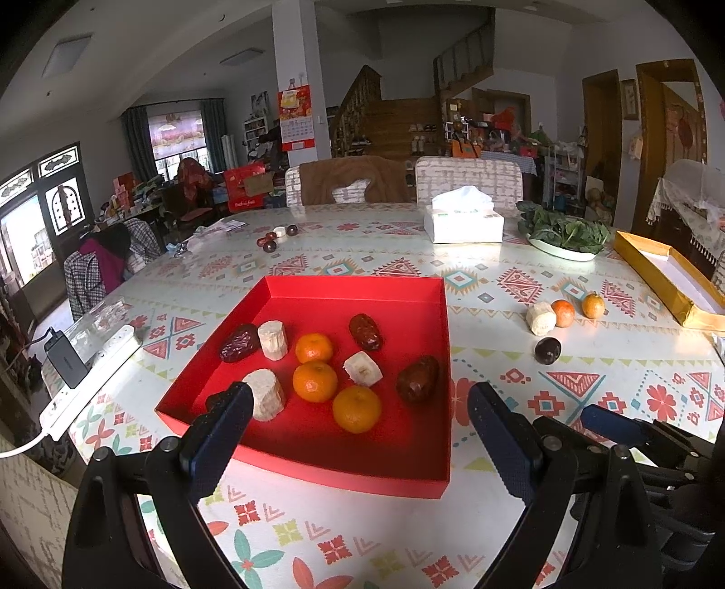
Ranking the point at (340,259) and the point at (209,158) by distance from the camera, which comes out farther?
The point at (209,158)
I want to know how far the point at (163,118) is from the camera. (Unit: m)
3.62 m
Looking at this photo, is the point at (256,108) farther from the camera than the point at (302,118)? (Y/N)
Y
